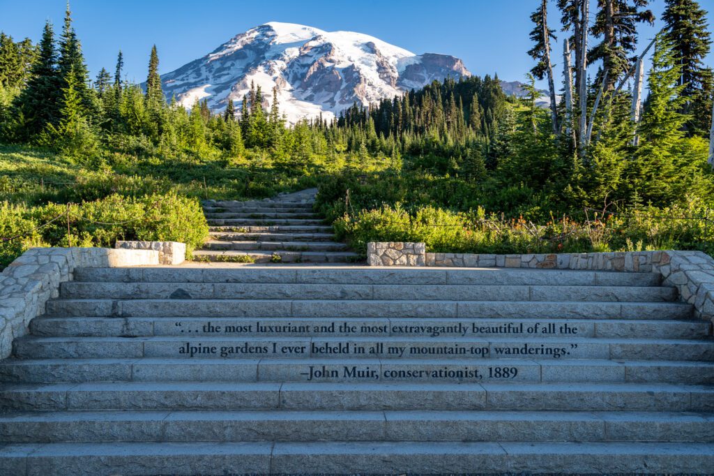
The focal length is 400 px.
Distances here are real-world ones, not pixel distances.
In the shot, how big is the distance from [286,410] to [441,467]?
61.7 inches

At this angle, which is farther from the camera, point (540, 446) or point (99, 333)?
point (99, 333)

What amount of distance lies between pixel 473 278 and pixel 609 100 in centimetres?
1277

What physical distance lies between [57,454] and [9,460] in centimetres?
36

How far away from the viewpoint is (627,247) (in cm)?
777

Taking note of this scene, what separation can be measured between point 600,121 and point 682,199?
4.69 meters

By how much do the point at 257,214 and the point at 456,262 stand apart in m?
6.85

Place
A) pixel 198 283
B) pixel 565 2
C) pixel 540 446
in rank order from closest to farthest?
1. pixel 540 446
2. pixel 198 283
3. pixel 565 2

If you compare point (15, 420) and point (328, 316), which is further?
point (328, 316)

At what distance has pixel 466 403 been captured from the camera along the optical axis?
407 cm

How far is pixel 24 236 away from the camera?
831 centimetres

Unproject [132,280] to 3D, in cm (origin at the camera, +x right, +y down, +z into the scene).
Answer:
(-335, 63, 591)

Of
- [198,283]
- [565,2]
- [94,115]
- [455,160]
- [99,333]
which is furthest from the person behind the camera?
[455,160]

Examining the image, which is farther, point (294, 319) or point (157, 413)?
point (294, 319)

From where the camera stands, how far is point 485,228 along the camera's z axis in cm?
1010

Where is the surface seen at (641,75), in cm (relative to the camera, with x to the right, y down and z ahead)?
(1108, -631, 1543)

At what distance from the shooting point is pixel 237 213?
13117 millimetres

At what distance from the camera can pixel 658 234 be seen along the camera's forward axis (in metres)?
8.55

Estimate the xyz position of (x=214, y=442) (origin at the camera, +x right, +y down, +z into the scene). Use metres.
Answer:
(-1.33, 1.91, 3.70)

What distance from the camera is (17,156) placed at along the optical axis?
63.2ft

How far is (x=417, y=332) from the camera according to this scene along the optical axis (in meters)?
5.03

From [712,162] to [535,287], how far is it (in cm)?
1556

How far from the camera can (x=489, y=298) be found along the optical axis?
5.84 meters
